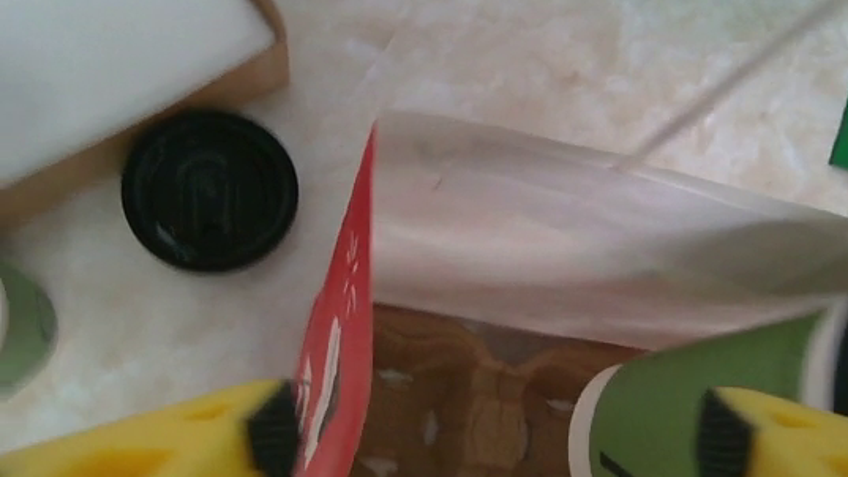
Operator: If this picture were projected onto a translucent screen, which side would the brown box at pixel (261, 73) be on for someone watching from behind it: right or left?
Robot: right
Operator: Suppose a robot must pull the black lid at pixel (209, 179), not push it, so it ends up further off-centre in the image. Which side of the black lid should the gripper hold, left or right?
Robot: left
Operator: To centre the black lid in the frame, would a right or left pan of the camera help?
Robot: left
